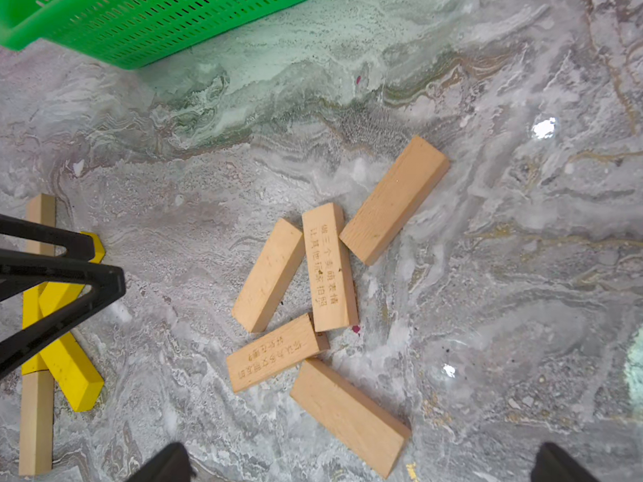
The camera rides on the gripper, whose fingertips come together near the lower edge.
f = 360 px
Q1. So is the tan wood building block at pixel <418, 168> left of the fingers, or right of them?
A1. right

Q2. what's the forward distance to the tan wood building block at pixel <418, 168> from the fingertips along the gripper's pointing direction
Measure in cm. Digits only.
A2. 14.5

